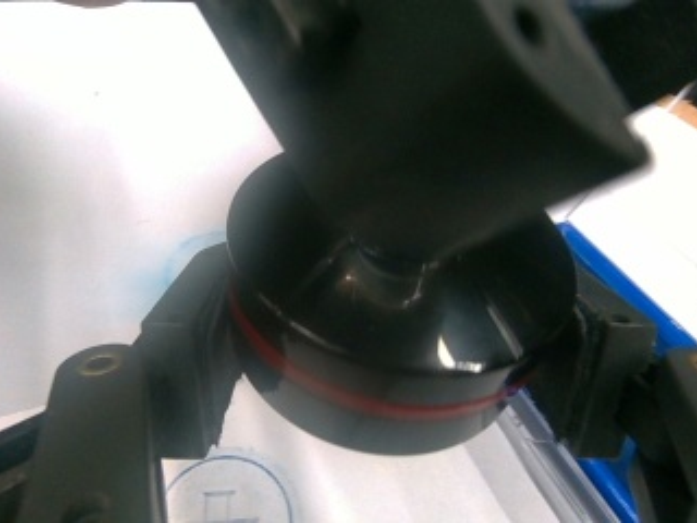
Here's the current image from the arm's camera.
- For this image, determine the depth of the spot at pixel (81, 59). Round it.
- Around 30 cm
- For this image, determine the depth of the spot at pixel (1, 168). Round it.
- Around 22 cm
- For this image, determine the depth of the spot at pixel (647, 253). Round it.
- Around 26 cm
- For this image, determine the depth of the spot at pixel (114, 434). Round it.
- Around 6 cm
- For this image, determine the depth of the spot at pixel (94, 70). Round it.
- Around 29 cm
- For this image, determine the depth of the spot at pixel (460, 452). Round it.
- Around 16 cm
